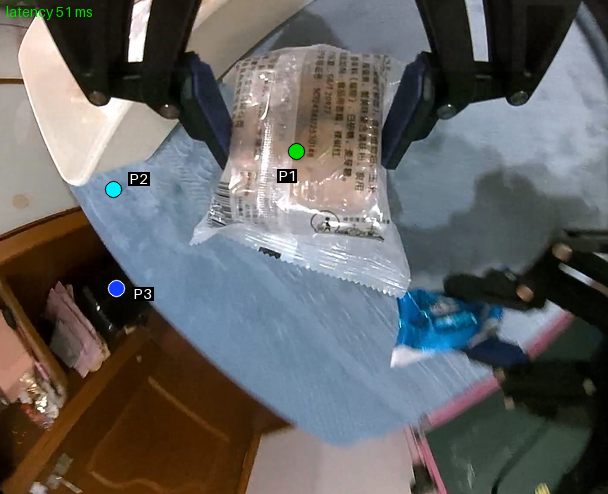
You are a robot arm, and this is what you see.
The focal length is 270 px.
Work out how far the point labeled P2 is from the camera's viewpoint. about 0.215 metres
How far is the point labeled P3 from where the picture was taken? about 0.765 metres
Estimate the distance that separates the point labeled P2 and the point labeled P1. about 0.226 metres
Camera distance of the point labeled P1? about 0.095 metres
